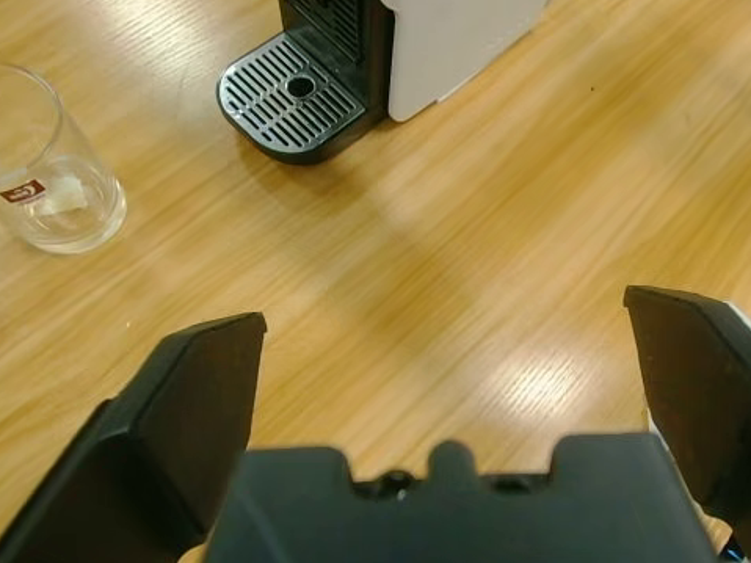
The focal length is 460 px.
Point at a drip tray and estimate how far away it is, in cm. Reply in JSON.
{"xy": [279, 98], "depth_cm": 31.6}
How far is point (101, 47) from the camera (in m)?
0.328
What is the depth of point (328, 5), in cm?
27.4
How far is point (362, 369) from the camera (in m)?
0.309
